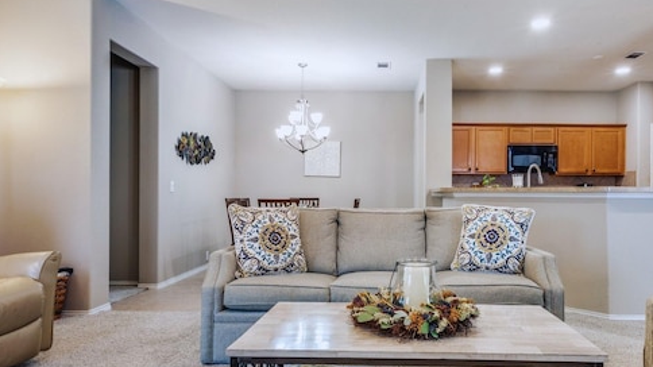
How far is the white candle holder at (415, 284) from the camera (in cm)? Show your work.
Edges: (412, 259), (412, 308)
Real span ≈ 20.4 cm
Span in the image = 308 - 259 = 49 px
Focal length ≈ 480 px
Depth = focal length * real span / span in the image = 480 * 20.4 / 49 = 199.8 cm
